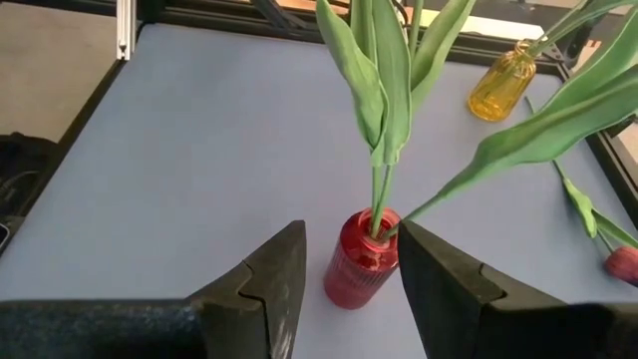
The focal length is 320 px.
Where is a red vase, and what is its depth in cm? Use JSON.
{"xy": [364, 263], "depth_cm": 22.7}
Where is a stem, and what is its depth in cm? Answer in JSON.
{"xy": [377, 210], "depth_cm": 21.1}
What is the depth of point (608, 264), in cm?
36.9
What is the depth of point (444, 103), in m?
0.511
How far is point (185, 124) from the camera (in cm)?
42.8
